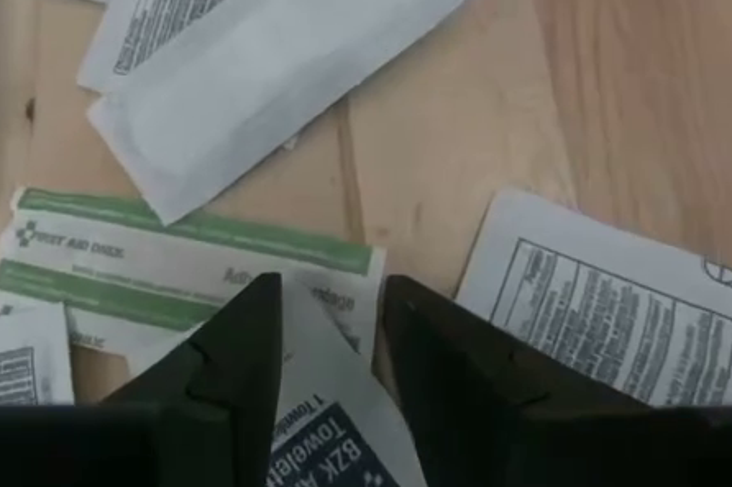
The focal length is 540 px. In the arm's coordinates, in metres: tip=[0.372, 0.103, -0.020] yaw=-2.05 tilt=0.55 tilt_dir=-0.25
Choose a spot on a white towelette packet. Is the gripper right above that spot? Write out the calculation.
White towelette packet: at (324, 432)
Going straight down, the gripper lands at: (349, 292)
Offset right in the picture ≈ -0.005 m
Offset up in the picture ≈ -0.027 m
Picture right, in the arm's axes = (cos(yaw), sin(yaw)) = (cos(-2.05), sin(-2.05)) = (-0.461, -0.887)
Picture up, in the arm's axes = (-sin(yaw), cos(yaw)) = (0.887, -0.461)
Move = offset right × picture right + offset up × picture up = -0.005 × (-0.461, -0.887) + (-0.027) × (0.887, -0.461) = (-0.022, 0.017) m
Goal = tip + move = (0.372, 0.103) + (-0.022, 0.017) = (0.350, 0.120) m
Distance to move = √((-0.022)² + 0.017²) = 0.028 m
Lined up (within 0.02 m)? 0.028 ≥ 0.02, so no
